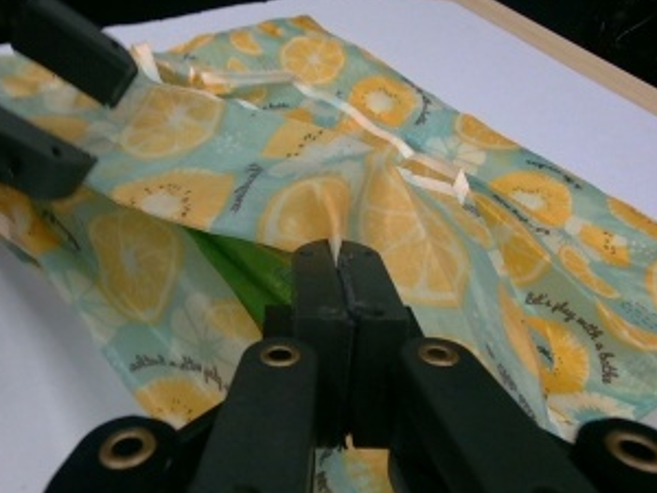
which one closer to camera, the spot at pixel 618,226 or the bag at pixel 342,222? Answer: the bag at pixel 342,222
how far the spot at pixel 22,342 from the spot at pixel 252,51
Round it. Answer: 10 in
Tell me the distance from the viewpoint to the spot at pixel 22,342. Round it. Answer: 8 in
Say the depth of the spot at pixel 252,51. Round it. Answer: 14 in
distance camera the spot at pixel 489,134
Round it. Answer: 13 in
